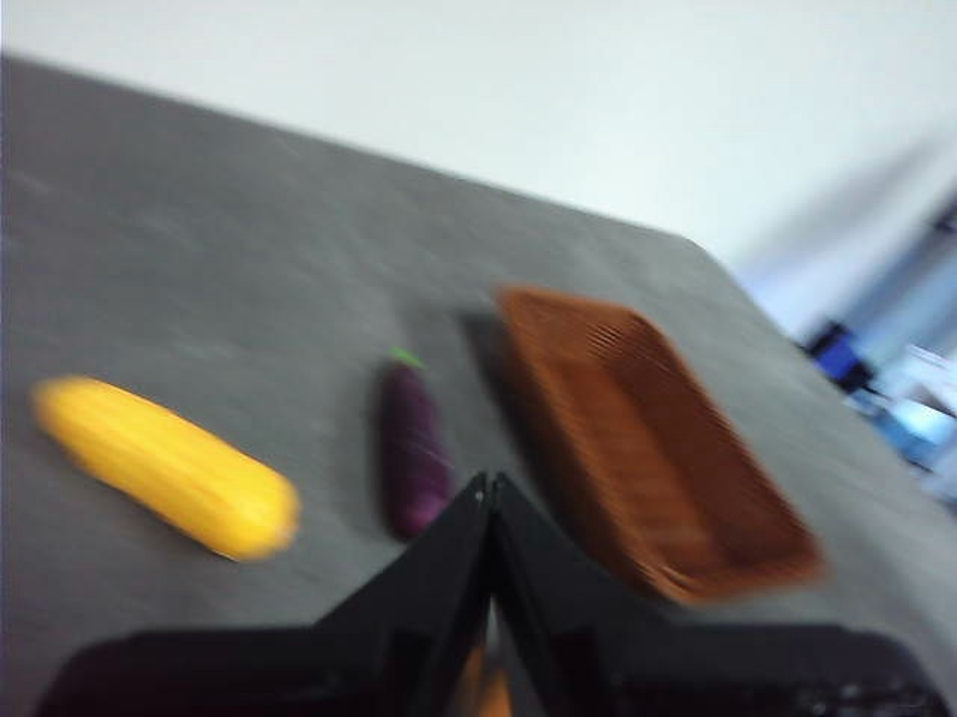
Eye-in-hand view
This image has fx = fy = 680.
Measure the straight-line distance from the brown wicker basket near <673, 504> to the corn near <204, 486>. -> 37.2 cm
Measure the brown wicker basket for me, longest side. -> 28.5 cm
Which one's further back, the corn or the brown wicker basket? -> the brown wicker basket
